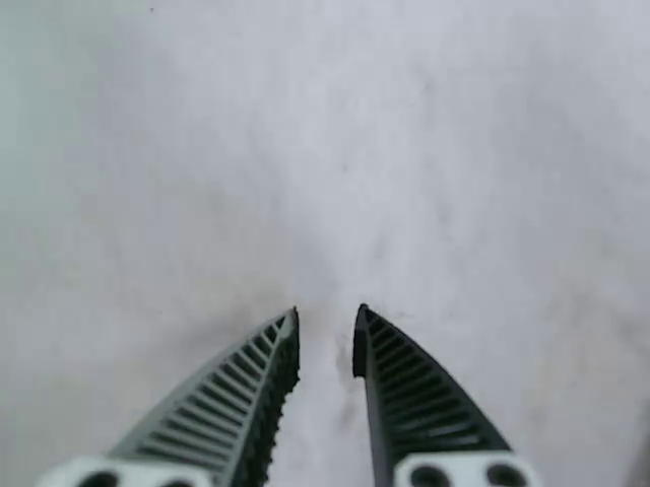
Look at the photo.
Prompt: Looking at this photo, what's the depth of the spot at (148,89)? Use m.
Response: 0.134

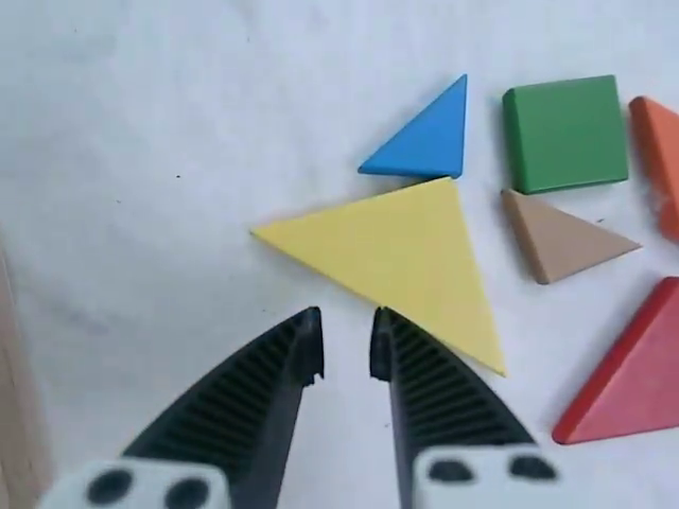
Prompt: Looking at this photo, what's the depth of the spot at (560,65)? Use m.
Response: 0.163

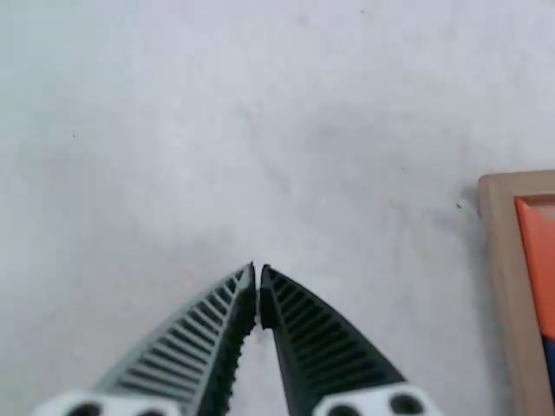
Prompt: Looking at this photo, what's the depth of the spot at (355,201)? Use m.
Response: 0.161

